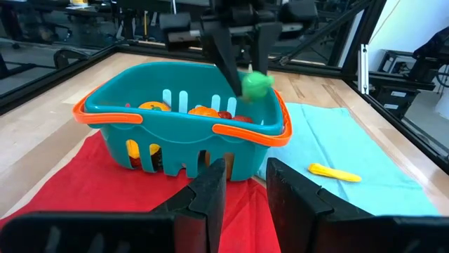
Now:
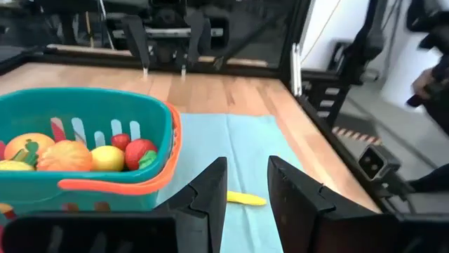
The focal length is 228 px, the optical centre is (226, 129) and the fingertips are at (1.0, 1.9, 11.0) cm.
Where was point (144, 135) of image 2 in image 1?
[238, 111]
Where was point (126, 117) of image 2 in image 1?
[225, 93]
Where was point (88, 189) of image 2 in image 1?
[233, 135]
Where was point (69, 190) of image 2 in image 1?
[218, 135]
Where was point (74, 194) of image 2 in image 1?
[217, 140]
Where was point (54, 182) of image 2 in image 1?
[209, 125]
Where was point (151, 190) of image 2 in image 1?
[276, 145]
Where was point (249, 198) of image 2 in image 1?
[342, 174]
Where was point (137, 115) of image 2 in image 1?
[235, 92]
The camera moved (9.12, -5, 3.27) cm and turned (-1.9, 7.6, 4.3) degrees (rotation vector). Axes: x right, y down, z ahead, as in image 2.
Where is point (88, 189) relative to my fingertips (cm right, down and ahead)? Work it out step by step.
In image 1: (233, 135)
Lens distortion: small
Without the rotation = (233, 135) rotated by (1.9, -7.6, -4.3) degrees = (203, 128)
Parallax in x = 203 - 88 = 115 px
Pixels from centre = 203 - 226 = -23 px
Depth = (focal length * move right - pixels from centre * move ahead) / parallax = (228 * 9.12 - (-23) * 3.27) / 115 = (2079.36 - (-75.21)) / 115 = 2154.57 / 115 = 18.7 cm
Right of the camera = (x - centre x) * depth / focal length = (88 - 226) * 18.7 / 228 = -11.3 cm
Down from the camera = (y - centre y) * depth / focal length = (189 - 129) * 18.7 / 228 = 4.9 cm
Offset = (right, down, depth) - fingertips = (-11.3, 4.9, 18.7) - (1.0, 1.9, 11.0) = (-12.3, 3.0, 7.7) cm
Between the fingers? no
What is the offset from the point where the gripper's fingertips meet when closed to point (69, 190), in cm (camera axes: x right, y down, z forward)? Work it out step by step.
In image 1: (218, 135)
Lens distortion: small
Without the rotation = (218, 135) rotated by (1.9, -7.6, -4.3) degrees = (188, 129)
Parallax in x = 188 - 69 = 119 px
Pixels from centre = 188 - 226 = -38 px
Depth = (focal length * move right - pixels from centre * move ahead) / parallax = (228 * 9.12 - (-38) * 3.27) / 119 = (2079.36 - (-124.26)) / 119 = 2203.62 / 119 = 18.5 cm
Right of the camera ~ -13.0 cm
Down from the camera ~ 5.1 cm
Offset = (right, down, depth) - fingertips = (-13.0, 5.1, 18.5) - (1.0, 1.9, 11.0) = (-14.0, 3.2, 7.5) cm
Between the fingers? no
